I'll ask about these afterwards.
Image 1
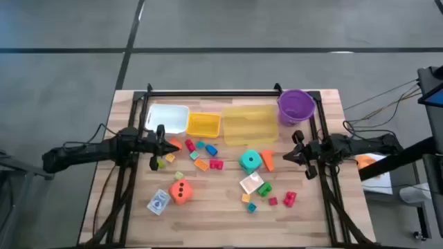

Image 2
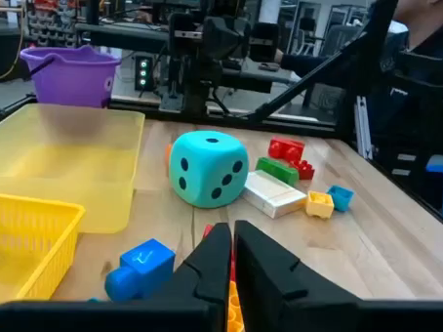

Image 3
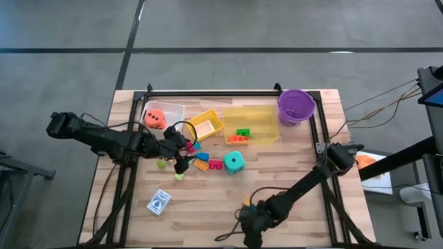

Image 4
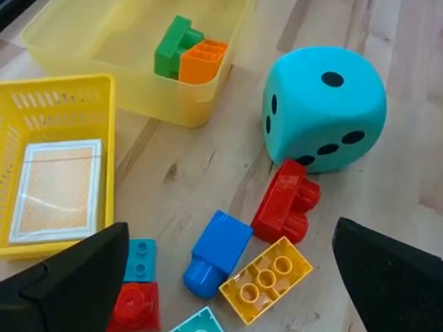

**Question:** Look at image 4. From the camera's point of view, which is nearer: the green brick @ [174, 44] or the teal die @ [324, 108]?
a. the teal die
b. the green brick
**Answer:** a

